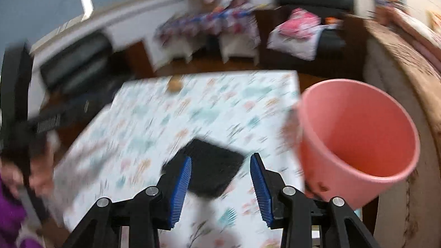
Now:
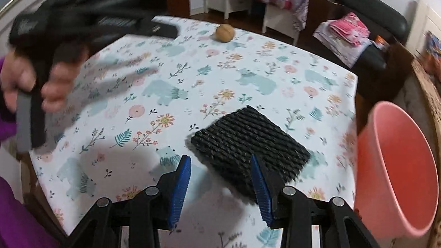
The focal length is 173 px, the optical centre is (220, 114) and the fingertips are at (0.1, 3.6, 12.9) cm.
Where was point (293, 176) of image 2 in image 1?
[233, 173]
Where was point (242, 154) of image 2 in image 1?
[197, 170]
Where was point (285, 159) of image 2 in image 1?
[227, 165]
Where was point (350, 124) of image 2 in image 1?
[287, 117]
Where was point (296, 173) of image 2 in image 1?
[235, 172]
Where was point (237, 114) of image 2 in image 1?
[189, 145]
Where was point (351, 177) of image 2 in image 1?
[290, 159]
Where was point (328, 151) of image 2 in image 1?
[267, 146]
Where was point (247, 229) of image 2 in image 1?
[210, 217]
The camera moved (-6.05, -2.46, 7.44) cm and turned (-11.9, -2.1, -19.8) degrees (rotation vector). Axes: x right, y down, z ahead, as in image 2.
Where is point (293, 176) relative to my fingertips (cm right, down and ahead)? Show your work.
Same point in image 1: (233, 173)
Lens distortion: too large to triangulate
Depth by eye ≈ 14.2 cm
Right of the camera ≈ 6.8 cm
Down from the camera ≈ 5.7 cm
From the fingertips = (right, down, depth) - fingertips = (6.8, 5.7, 14.2) - (0.1, 3.6, 12.9) = (6.7, 2.1, 1.3) cm
Between the fingers? no
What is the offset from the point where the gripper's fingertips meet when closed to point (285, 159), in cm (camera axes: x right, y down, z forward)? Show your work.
Same point in image 1: (227, 165)
Lens distortion: too large to triangulate
Depth by eye ≈ 15.0 cm
Right of the camera ≈ 6.2 cm
Down from the camera ≈ 4.2 cm
From the fingertips = (right, down, depth) - fingertips = (6.2, 4.2, 15.0) - (0.1, 3.6, 12.9) = (6.1, 0.6, 2.1) cm
Between the fingers? no
